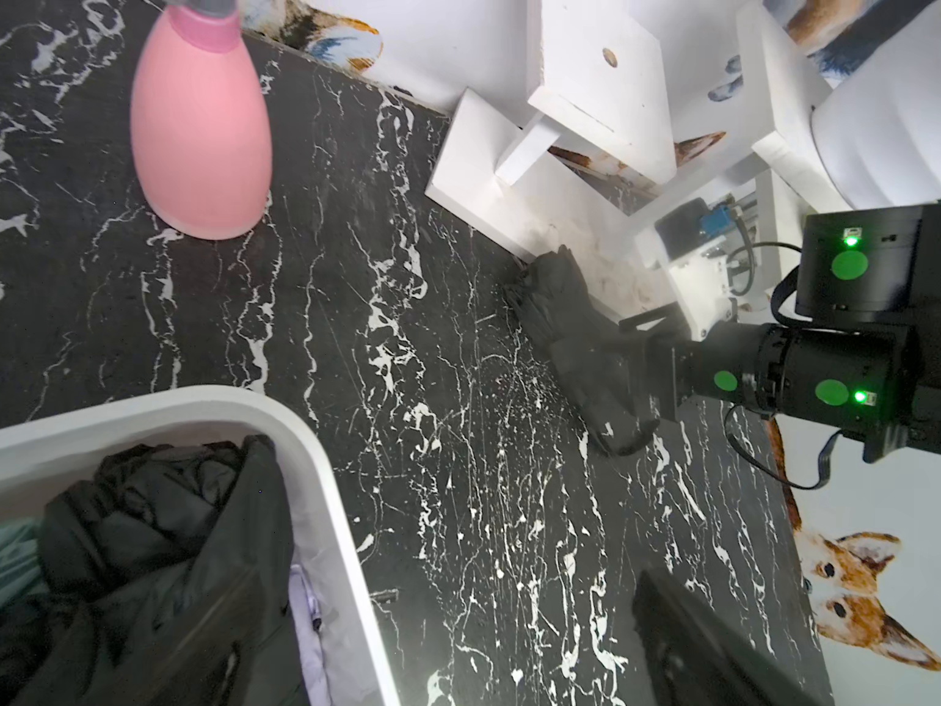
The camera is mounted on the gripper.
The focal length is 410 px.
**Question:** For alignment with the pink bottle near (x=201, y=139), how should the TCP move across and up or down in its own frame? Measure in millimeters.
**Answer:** Move 140 millimeters left and 86 millimeters up.

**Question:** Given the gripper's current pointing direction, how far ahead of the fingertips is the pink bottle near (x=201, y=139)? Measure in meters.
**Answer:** 0.194 meters from the fingertips.

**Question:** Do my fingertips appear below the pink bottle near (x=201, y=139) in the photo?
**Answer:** Yes.

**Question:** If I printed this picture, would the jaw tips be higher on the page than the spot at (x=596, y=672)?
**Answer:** Yes.

